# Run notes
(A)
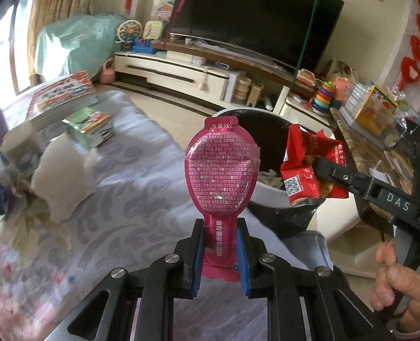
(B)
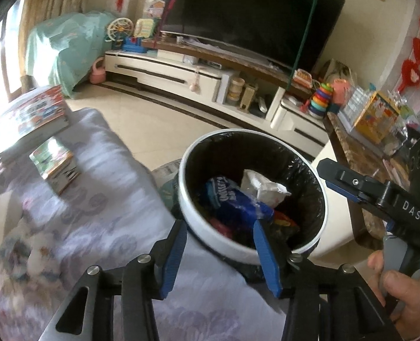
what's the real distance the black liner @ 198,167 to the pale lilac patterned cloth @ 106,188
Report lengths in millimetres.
114

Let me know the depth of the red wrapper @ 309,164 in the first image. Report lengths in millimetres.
143

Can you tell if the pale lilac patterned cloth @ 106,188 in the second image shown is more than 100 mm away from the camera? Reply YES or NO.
YES.

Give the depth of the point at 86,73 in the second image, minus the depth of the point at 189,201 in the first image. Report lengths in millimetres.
925

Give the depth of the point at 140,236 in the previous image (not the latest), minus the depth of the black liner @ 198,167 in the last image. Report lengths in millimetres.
-85

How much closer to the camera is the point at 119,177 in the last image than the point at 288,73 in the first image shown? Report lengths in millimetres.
827

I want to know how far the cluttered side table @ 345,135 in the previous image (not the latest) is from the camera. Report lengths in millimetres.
545

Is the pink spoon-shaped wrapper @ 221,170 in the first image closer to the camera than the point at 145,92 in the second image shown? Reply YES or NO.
YES.

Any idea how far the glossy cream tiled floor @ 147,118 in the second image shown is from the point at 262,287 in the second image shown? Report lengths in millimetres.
1099

